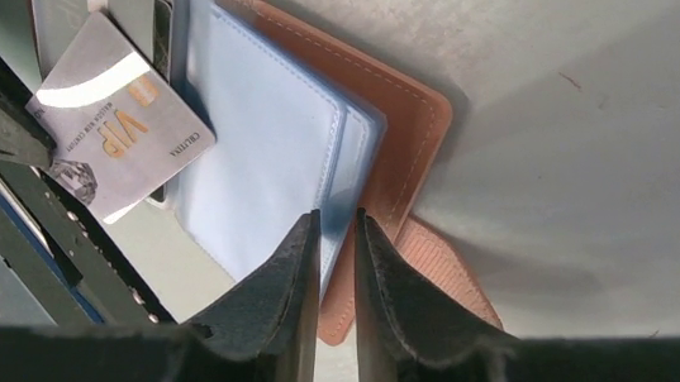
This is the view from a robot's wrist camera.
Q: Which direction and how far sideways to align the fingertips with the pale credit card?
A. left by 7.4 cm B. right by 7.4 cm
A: A
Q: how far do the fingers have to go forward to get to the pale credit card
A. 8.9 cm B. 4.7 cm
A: B
